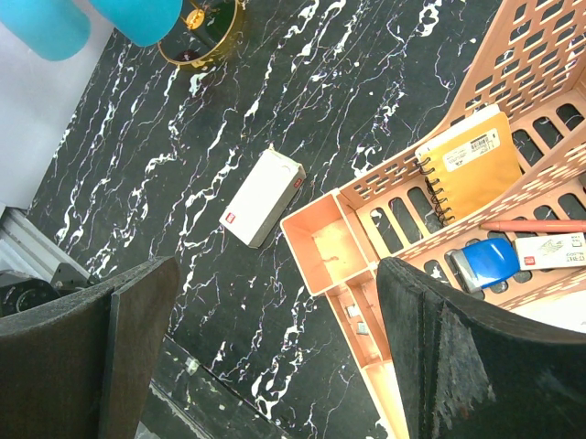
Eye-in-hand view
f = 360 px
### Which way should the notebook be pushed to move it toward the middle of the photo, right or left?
left

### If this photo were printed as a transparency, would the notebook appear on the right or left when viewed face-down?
left

